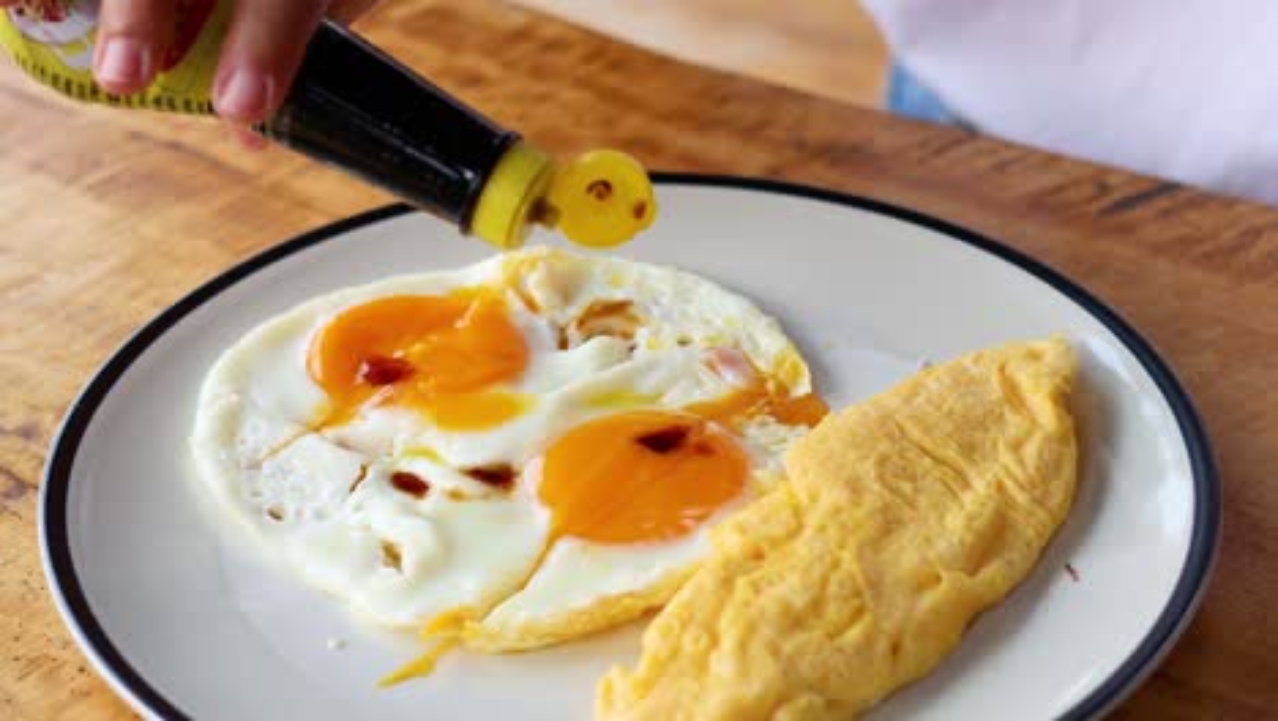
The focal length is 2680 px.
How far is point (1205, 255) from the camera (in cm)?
66.5
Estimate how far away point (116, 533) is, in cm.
57.4
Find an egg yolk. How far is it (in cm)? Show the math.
Location: (421, 359)
Edge pixels: (309, 359), (525, 361)
Size in pixels = √((525 - 309)² + (361 - 359)²) = 216 px
Actual size ≈ 4.9 cm
Distance = focal length · actual size / size in pixels = 2680 · 4.9 / 216 = 60.8 cm
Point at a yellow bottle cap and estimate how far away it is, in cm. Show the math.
Location: (566, 198)
Edge pixels: (479, 200), (654, 198)
Size in pixels = √((654 - 479)² + (200 - 198)²) = 175 px
Actual size ≈ 3.6 cm
Distance = focal length · actual size / size in pixels = 2680 · 3.6 / 175 = 55.1 cm
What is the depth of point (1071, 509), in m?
0.569
